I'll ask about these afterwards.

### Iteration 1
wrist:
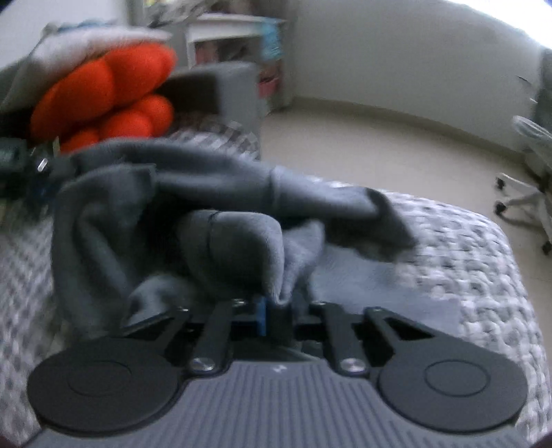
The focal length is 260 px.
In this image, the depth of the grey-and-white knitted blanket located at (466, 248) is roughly twenty-three centimetres.

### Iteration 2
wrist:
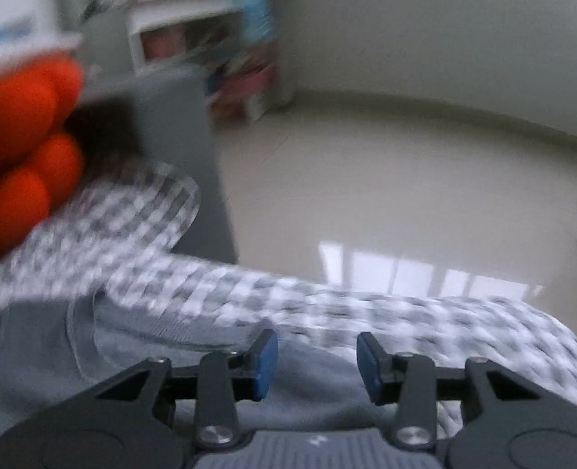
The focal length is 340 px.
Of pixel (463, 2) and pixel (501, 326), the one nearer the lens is pixel (501, 326).

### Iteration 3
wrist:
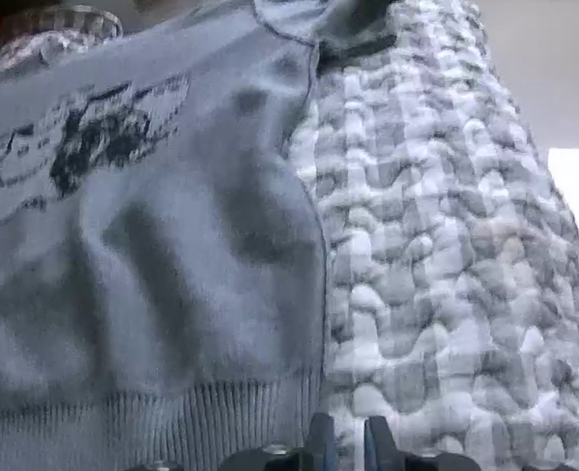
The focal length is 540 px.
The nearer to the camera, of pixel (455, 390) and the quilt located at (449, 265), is pixel (455, 390).

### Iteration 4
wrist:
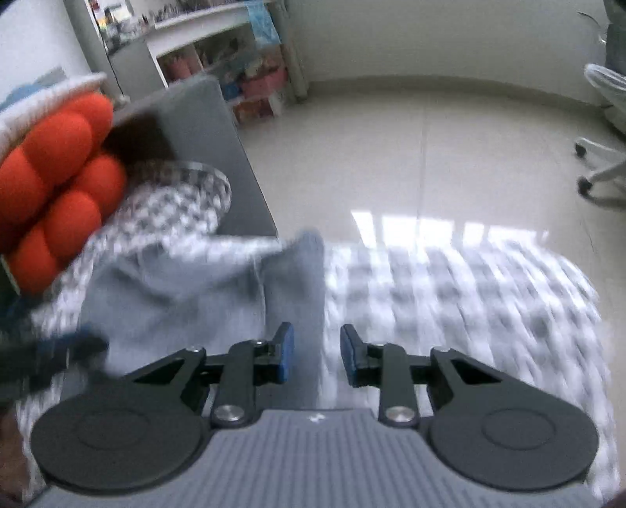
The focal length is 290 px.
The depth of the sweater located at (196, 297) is twenty-three centimetres.
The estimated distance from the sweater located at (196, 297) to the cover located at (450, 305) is twenty centimetres.

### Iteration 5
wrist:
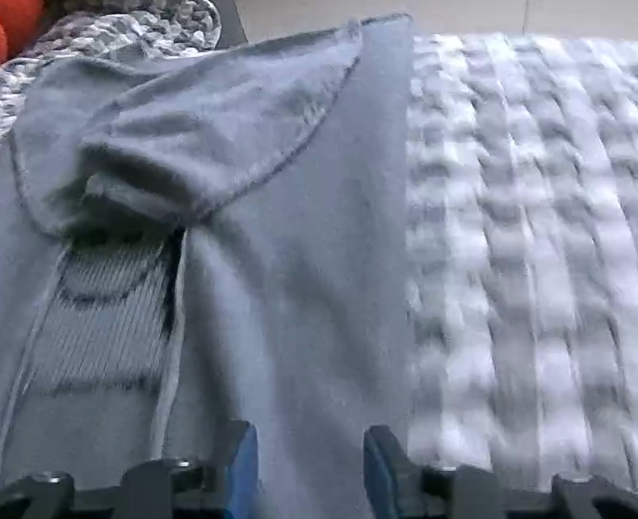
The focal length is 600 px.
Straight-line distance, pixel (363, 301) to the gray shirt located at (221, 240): eight centimetres.

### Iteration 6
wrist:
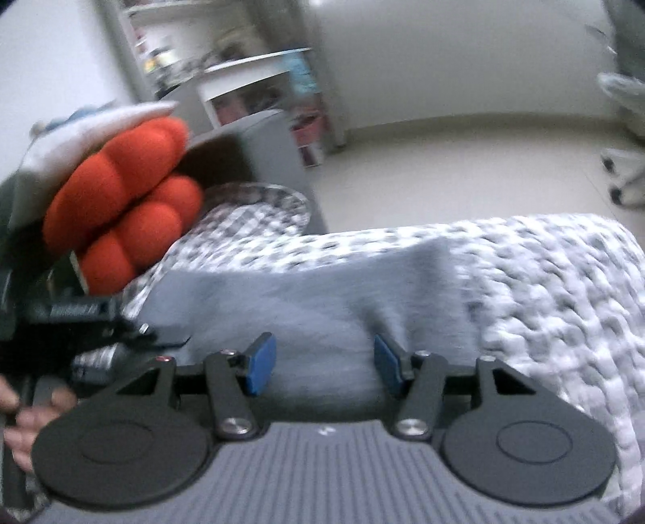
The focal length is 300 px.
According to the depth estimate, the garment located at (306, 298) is twenty-one centimetres from the camera.
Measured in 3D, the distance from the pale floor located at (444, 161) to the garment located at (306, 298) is one hundred thirty-nine centimetres.
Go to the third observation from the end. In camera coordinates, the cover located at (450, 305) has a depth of nineteen centimetres.
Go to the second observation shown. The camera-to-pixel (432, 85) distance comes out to one hundred fifty-eight centimetres.
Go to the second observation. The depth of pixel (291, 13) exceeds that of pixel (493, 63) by twenty-four centimetres.
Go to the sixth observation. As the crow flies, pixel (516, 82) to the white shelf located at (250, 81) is one hundred fifty-three centimetres.
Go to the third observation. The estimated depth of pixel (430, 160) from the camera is twenty-nine centimetres.
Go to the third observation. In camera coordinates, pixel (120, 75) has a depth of forty-seven centimetres.
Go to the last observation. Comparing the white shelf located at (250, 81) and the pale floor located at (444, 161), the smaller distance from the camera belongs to the white shelf.
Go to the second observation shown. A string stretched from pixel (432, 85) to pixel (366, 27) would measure forty-eight centimetres.
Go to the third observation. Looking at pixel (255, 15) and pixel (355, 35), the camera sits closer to pixel (355, 35).
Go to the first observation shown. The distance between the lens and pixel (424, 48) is one hundred twenty-five centimetres.
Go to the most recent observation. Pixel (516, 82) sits one hundred twenty-seven centimetres from the camera.
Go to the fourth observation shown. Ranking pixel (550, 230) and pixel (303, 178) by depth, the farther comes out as pixel (303, 178).
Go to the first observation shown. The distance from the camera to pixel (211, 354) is six centimetres.
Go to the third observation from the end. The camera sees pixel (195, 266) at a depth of twenty-nine centimetres.
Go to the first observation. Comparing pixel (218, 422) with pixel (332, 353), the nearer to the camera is pixel (218, 422).
